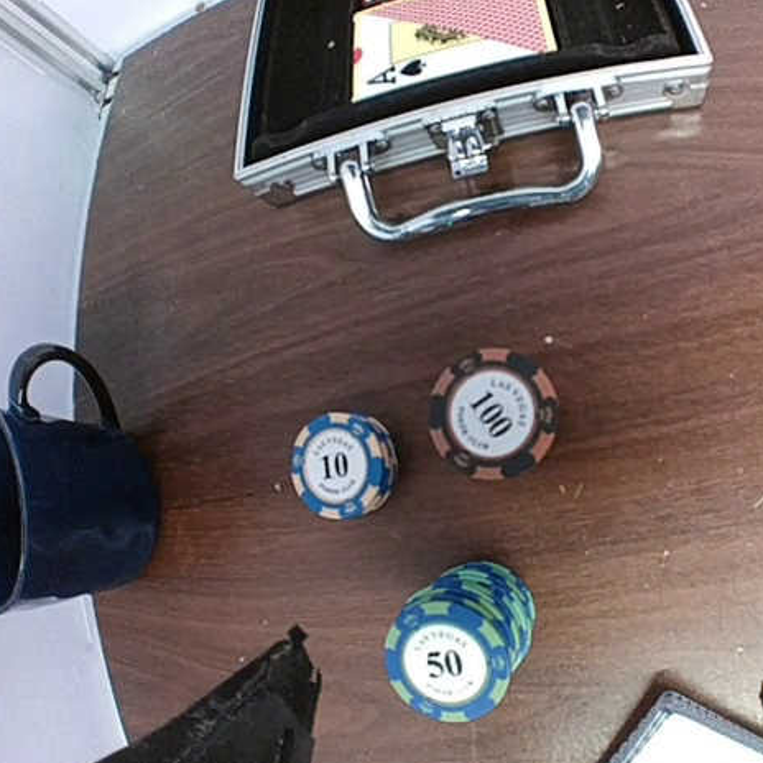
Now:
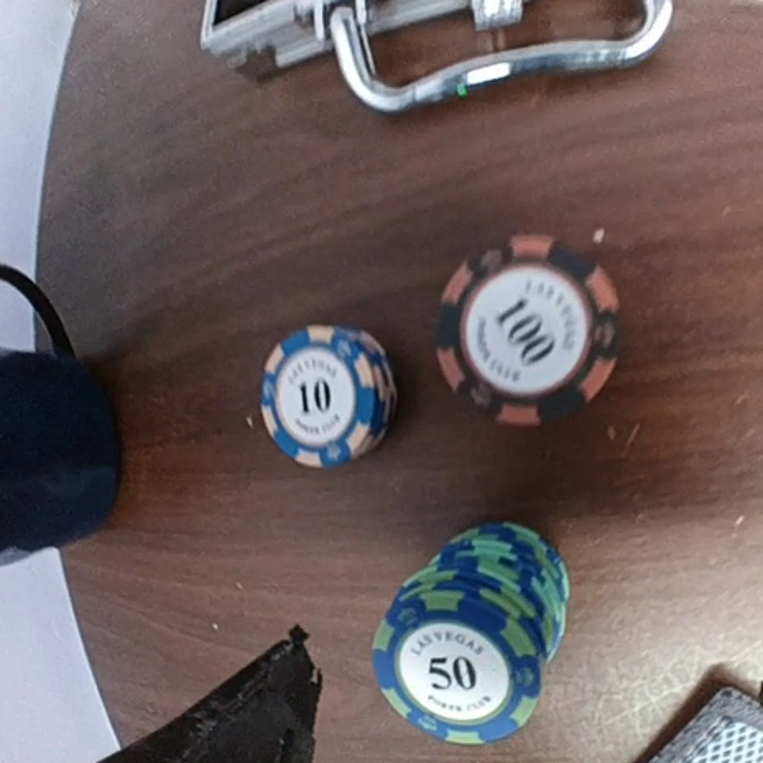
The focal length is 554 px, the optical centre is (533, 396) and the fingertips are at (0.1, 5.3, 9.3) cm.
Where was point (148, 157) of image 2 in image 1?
[182, 264]
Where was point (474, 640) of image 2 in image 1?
[460, 637]
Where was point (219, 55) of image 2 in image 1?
[247, 185]
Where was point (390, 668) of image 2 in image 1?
[397, 663]
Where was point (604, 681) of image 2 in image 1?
[567, 688]
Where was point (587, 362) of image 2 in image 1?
[535, 434]
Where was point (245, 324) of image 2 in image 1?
[274, 409]
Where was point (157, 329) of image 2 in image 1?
[194, 410]
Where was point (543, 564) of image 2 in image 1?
[512, 588]
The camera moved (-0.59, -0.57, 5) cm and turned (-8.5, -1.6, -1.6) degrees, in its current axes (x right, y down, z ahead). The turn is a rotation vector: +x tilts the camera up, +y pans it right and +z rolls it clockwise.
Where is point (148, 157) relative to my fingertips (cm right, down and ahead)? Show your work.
In image 1: (182, 264)
Lens distortion: too large to triangulate
Estimated depth ~ 18.5 cm
Right of the camera ~ -16.7 cm
Down from the camera ~ -10.4 cm
From the fingertips = (right, down, depth) - fingertips = (-16.7, -10.4, 18.5) - (0.1, 5.3, 9.3) = (-16.8, -15.7, 9.2) cm
If I closed now, would that point be between the fingertips? no
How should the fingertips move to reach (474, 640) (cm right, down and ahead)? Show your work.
In image 1: (460, 637)
Lens distortion: significant, but it mostly cancels in the depth
With the camera's turn undone = (460, 637) rotated by (8.5, 1.6, 1.6) degrees = (474, 542)
Disparity in y = 542 - 640 = -98 px
Pixels from centre = 542 - 396 = 146 px
Depth = (focal length * move down - pixels from centre * move ahead) / disparity = (554 * (-0.57) - 146 * 5) / (-98) = (-315.78 - 730) / (-98) = -1045.78 / (-98) = 10.7 cm
Right of the camera ~ -1.2 cm
Down from the camera ~ 5.1 cm
From the fingertips = (right, down, depth) - fingertips = (-1.2, 5.1, 10.7) - (0.1, 5.3, 9.3) = (-1.3, -0.2, 1.4) cm
If I closed now, would that point be between the fingertips? maybe
